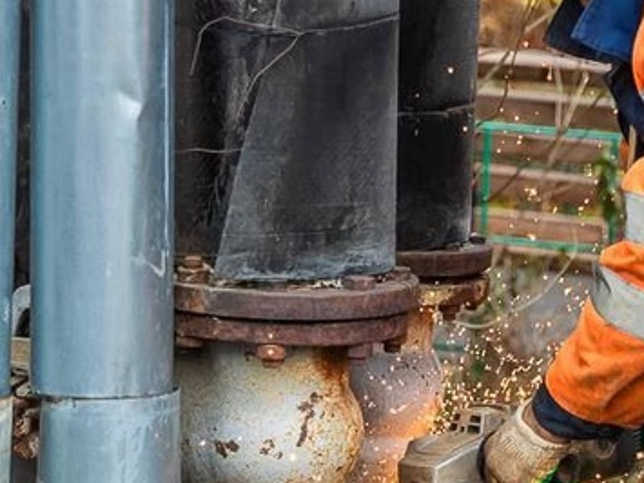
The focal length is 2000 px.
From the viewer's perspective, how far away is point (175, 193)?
3374 mm

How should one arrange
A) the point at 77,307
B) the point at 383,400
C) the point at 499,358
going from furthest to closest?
1. the point at 499,358
2. the point at 383,400
3. the point at 77,307

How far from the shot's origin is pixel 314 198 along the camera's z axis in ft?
11.0

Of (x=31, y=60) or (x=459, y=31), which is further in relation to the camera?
(x=459, y=31)

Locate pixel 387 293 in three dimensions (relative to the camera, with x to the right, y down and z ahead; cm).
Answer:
(11, 9, 337)

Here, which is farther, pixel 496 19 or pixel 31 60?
pixel 496 19

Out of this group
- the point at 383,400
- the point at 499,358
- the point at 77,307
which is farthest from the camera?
the point at 499,358

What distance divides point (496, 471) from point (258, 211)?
0.65 meters

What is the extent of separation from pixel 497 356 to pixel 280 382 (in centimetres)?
271

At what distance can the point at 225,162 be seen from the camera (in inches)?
132

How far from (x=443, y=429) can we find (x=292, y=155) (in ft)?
2.55

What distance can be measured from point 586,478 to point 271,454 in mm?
635

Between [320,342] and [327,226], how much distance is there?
206 millimetres

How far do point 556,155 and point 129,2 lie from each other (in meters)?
3.52

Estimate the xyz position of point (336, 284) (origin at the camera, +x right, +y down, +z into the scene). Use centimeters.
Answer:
(2, 7, 338)

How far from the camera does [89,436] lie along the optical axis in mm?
3124

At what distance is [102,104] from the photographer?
10.2ft

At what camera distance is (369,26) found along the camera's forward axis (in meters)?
3.36

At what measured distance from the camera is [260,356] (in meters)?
3.30

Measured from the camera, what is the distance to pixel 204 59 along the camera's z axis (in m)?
3.34

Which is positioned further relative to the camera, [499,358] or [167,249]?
[499,358]

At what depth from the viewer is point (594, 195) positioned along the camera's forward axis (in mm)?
6568

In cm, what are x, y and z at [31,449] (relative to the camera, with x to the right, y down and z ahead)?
(-48, 34, 332)
